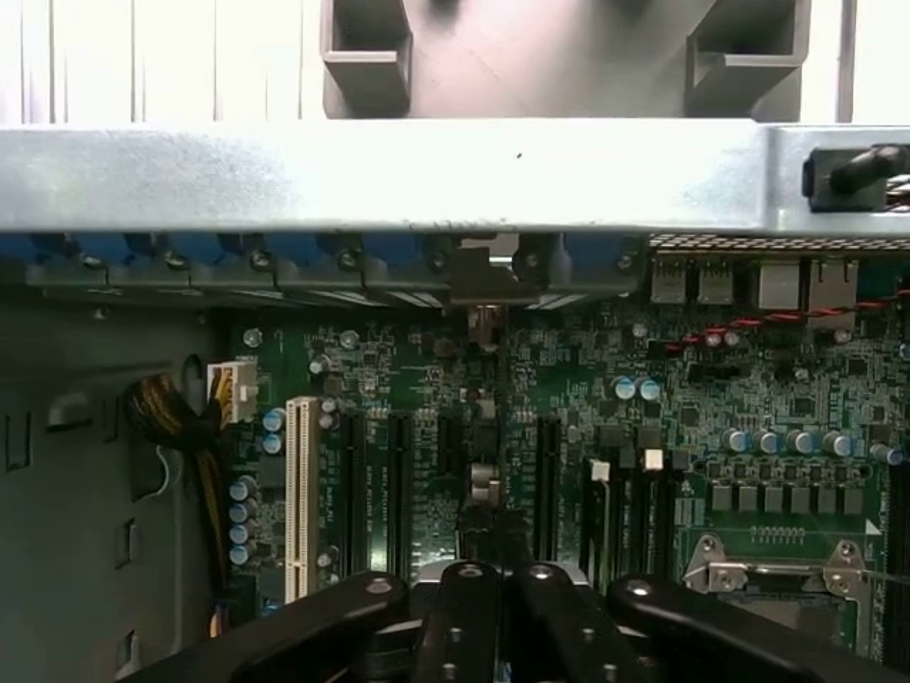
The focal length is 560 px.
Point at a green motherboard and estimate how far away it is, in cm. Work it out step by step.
Location: (718, 463)
Endpoints: (236, 459), (888, 484)
Span in the image = √((888 - 236)² + (484 - 459)²) = 652 px
Actual span ≈ 26.8 cm
Depth = focal length × actual span / span in the image = 560 × 26.8 / 652 = 23.0 cm
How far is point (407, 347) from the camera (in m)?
0.232
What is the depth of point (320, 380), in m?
0.234
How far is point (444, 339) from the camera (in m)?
0.230
